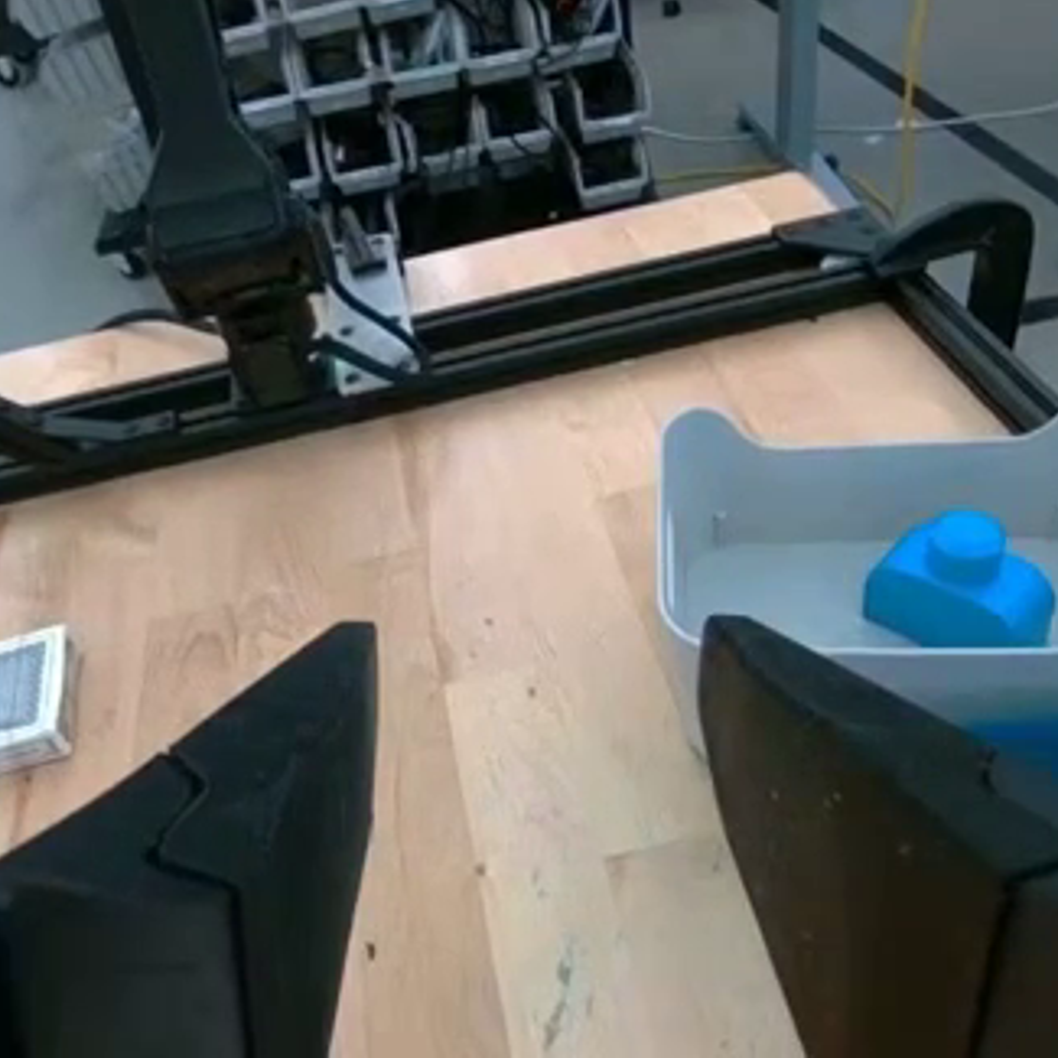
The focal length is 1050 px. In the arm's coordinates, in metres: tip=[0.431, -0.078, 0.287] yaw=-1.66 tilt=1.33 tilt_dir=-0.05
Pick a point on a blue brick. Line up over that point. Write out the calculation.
Blue brick: pixel (965, 577)
Spot straight below the gripper: below the picture
Gap right in the picture ≈ 0.157 m
Gap up in the picture ≈ 0.230 m
Picture right, in the arm's axes = (cos(yaw), sin(yaw)) = (cos(-1.66), sin(-1.66)) = (-0.089, -0.996)
Picture up, in the arm's axes = (-sin(yaw), cos(yaw)) = (0.996, -0.089)
Move = gap right × picture right + gap up × picture up = 0.157 × (-0.089, -0.996) + 0.230 × (0.996, -0.089) = (0.215, -0.177) m
Target = tip + move = (0.431, -0.078) + (0.215, -0.177) = (0.646, -0.255) m
Distance to move = √(0.215² + (-0.177)²) = 0.278 m
Already lined up (within 0.02 m)? 0.278 ≥ 0.02, so no
